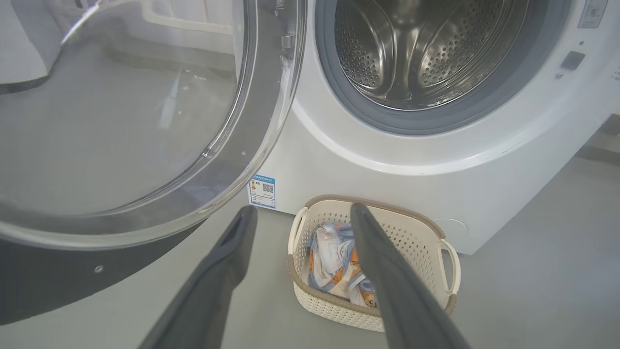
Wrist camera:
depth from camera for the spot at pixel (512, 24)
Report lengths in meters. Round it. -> 0.32 m
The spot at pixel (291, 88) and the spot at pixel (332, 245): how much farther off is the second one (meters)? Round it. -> 0.24 m
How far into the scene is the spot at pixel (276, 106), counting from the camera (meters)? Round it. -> 0.25 m
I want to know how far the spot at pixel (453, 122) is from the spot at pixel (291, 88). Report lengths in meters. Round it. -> 0.30 m
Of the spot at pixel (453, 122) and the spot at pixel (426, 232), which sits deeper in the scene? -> the spot at pixel (426, 232)
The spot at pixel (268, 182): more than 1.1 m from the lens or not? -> no
